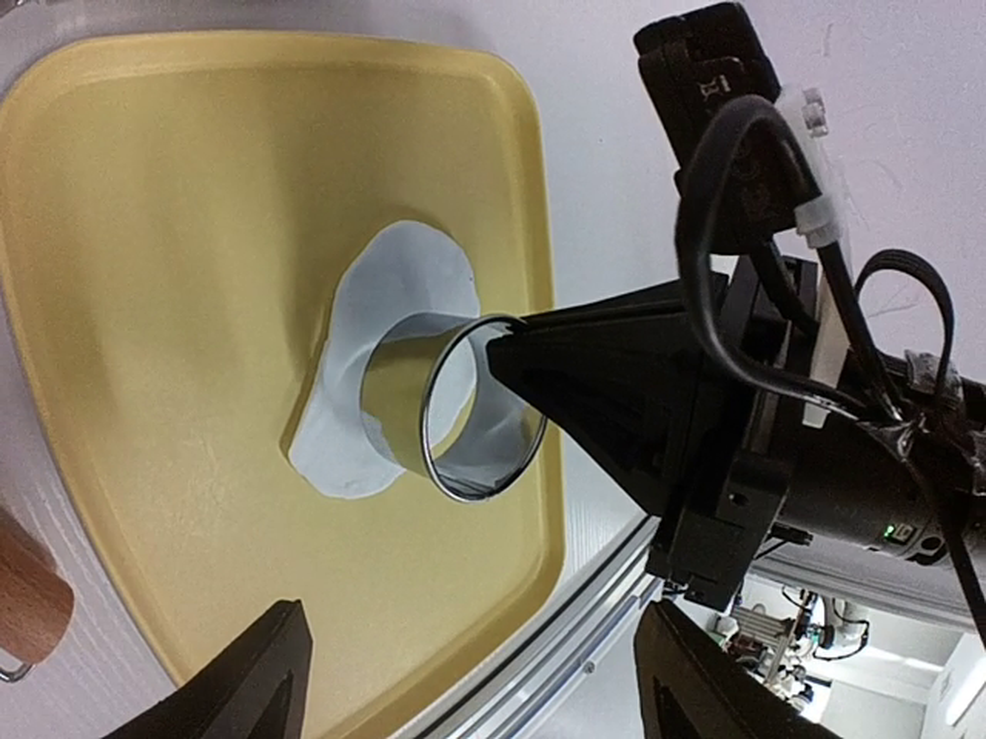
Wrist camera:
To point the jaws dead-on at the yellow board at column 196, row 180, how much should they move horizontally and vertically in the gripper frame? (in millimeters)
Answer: The in-plane displacement from the gripper axis to the yellow board at column 196, row 180 amounts to 87 millimeters to the left and 77 millimeters up.
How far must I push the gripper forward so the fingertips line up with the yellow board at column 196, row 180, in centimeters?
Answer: 8.5 centimeters ahead.
